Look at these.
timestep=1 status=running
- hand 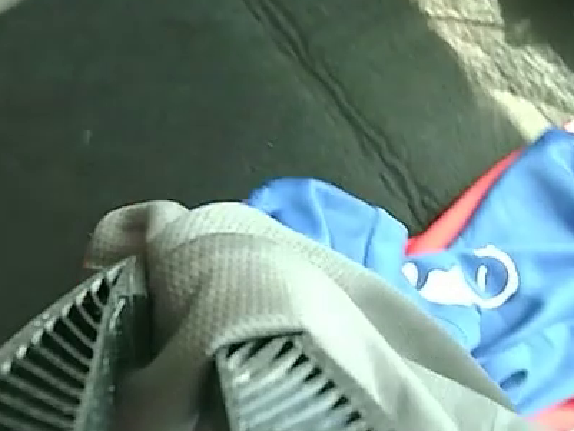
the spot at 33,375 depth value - 3.7 inches.
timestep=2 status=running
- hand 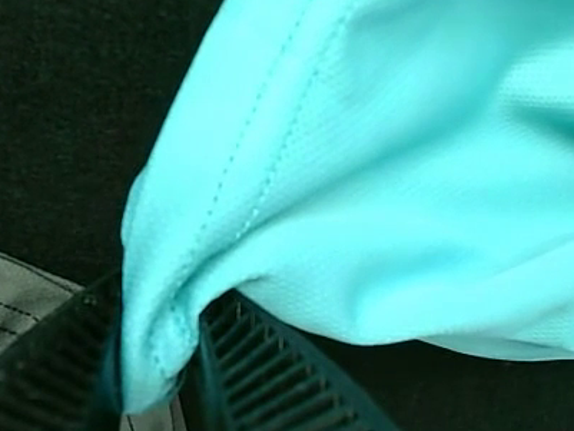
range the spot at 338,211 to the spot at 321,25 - 1.6 inches.
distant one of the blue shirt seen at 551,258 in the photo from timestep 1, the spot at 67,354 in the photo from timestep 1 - The blue shirt seen at 551,258 in the photo from timestep 1.
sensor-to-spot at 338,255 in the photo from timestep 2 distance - 5.5 inches.
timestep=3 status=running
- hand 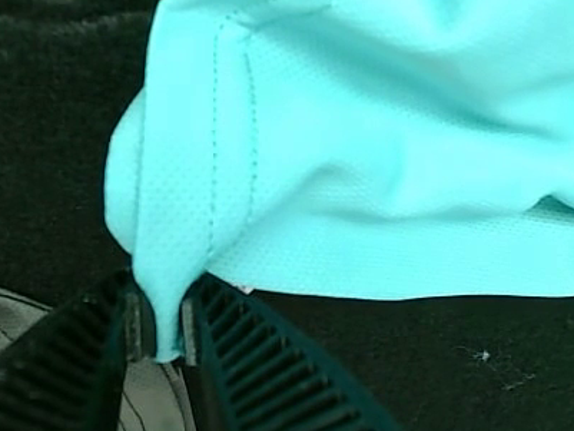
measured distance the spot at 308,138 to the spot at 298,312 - 2.7 inches.
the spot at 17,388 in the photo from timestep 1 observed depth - 3.6 inches.
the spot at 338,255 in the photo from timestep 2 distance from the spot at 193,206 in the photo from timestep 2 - 1.4 inches.
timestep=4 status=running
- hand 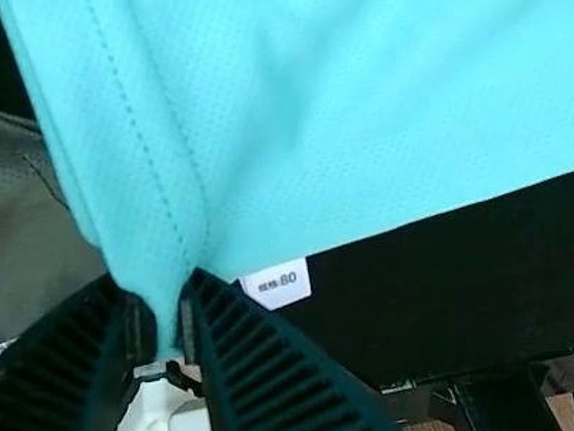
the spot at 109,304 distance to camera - 4.6 inches.
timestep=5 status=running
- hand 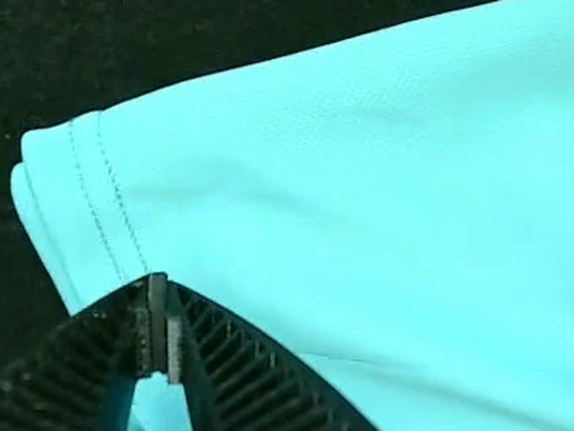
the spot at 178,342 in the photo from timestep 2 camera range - 4.7 inches.
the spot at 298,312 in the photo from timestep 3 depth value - 7.3 inches.
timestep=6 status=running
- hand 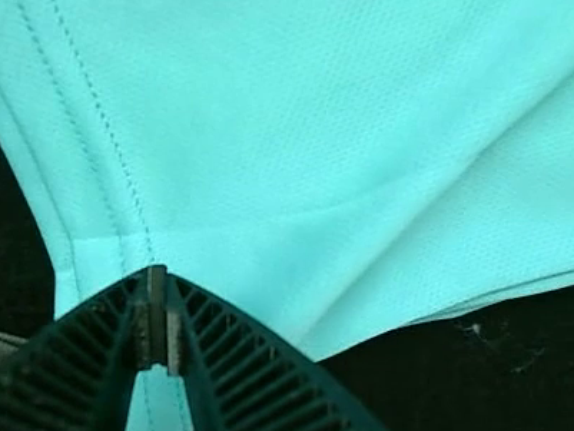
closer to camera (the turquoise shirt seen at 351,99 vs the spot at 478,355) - The turquoise shirt seen at 351,99.
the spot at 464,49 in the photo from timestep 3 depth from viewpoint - 5.1 inches.
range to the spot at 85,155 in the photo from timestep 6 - 5.6 inches.
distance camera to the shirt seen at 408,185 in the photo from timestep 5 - 6.4 inches.
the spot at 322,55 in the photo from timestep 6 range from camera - 5.8 inches.
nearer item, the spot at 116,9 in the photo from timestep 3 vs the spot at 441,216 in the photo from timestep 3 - The spot at 116,9 in the photo from timestep 3.
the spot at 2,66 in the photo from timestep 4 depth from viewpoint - 5.6 inches.
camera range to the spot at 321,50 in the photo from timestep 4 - 5.6 inches.
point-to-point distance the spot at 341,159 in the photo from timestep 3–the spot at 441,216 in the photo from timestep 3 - 1.3 inches.
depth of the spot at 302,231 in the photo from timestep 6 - 6.2 inches.
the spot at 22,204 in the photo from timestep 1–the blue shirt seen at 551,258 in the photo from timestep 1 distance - 11.8 inches.
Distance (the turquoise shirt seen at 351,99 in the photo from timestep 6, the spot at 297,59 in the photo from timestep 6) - 0.6 inches.
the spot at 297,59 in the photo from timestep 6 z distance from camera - 5.8 inches.
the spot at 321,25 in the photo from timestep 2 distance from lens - 4.6 inches.
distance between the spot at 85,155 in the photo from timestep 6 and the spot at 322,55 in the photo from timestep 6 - 2.3 inches.
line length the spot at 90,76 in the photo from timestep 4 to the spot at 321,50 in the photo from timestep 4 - 2.0 inches.
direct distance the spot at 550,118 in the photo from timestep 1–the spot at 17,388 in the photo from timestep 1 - 15.3 inches.
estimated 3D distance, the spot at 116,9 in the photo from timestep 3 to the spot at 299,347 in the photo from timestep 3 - 3.0 inches.
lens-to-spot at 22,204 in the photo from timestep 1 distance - 15.1 inches.
